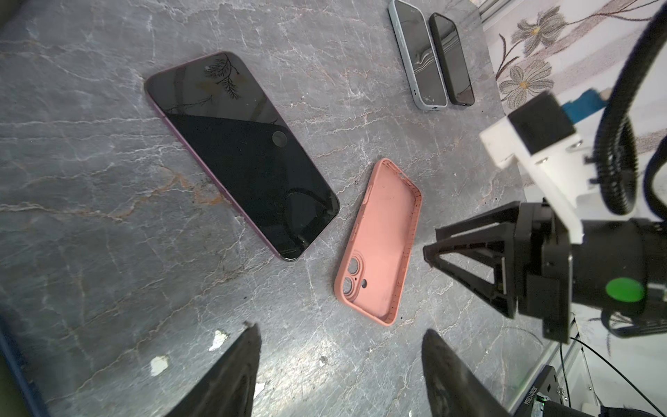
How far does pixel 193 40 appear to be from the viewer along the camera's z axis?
172 millimetres

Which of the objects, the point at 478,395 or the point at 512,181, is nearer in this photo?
the point at 478,395

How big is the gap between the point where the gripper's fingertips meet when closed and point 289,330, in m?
0.09

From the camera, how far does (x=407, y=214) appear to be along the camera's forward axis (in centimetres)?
27.2

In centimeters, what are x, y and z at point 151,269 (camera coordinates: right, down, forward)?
(-11.0, 3.4, 13.5)

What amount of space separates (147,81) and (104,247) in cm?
9.4

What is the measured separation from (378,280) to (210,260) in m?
0.15

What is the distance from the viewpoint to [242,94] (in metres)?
0.18

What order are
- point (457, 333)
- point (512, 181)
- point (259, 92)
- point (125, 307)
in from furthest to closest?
point (512, 181) > point (457, 333) > point (259, 92) > point (125, 307)

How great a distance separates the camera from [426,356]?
0.288 ft

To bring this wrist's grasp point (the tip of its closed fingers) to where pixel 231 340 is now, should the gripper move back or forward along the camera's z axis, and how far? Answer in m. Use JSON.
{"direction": "forward", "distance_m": 0.057}

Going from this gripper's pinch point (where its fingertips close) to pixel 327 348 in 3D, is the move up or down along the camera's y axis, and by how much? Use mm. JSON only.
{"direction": "down", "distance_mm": 56}

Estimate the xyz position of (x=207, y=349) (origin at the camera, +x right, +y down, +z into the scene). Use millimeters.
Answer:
(-83, 83, 143)

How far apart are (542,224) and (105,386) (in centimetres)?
27.8

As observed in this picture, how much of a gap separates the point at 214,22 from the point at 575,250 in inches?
12.00

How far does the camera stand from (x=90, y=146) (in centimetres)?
13.0

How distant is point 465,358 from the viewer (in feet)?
0.93

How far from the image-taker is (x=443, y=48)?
385 millimetres

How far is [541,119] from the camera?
5.84 inches

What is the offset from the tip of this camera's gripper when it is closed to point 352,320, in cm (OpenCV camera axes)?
(1.0, 4.3, 11.1)

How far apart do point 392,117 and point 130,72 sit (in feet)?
0.80

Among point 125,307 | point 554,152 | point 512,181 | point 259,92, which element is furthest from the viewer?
point 512,181

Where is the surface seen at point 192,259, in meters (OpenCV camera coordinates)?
(-0.094, 0.032, 0.147)

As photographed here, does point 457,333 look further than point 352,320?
Yes

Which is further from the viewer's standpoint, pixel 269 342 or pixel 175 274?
pixel 269 342

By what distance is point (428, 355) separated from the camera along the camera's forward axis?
8.6cm

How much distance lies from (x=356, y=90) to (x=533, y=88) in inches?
21.97
